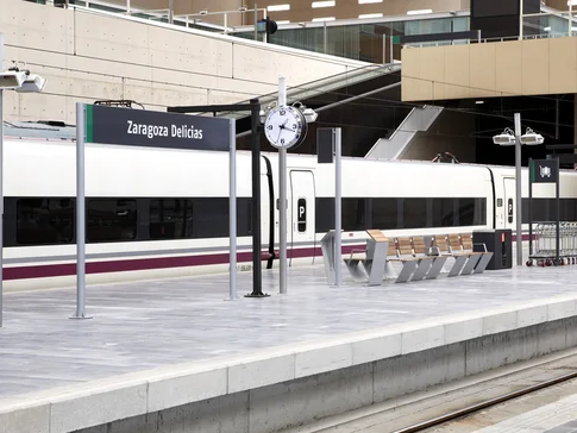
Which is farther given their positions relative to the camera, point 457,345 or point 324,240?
point 324,240

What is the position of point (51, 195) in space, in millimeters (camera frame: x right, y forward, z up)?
(-3680, 18465, 324)

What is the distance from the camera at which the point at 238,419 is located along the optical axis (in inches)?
385

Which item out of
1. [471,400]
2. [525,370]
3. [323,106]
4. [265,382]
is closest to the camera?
[265,382]

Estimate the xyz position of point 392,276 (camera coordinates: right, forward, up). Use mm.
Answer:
(1781, 20398, -1034)

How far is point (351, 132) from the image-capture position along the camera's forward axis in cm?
3751

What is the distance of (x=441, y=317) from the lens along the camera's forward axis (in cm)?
1346

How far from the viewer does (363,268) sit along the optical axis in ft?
64.7

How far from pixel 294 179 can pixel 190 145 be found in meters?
9.28

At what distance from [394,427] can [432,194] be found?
19.3 metres

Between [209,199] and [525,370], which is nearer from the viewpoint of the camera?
[525,370]

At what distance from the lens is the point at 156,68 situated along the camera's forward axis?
3168 centimetres

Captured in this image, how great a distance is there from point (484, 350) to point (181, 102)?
19.8 metres

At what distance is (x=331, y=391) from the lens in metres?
11.0

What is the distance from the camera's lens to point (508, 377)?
45.9ft

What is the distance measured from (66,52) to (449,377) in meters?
17.7

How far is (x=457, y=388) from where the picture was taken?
1297cm

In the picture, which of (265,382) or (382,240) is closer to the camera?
(265,382)

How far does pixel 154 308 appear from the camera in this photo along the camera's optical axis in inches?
589

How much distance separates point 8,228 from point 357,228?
10658 millimetres

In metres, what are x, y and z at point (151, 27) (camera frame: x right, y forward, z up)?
(-3.64, 31.54, 5.01)

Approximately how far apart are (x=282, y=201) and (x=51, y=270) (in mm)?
4027

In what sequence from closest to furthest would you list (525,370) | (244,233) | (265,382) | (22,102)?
(265,382) < (525,370) < (244,233) < (22,102)
